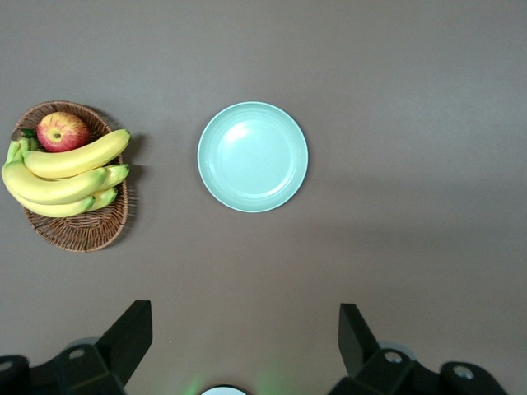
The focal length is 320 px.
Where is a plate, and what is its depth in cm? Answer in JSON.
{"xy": [253, 147], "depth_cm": 58.6}
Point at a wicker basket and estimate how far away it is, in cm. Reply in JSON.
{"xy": [86, 232], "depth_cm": 62.1}
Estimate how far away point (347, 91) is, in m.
0.569
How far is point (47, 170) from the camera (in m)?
0.516
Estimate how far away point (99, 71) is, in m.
0.570
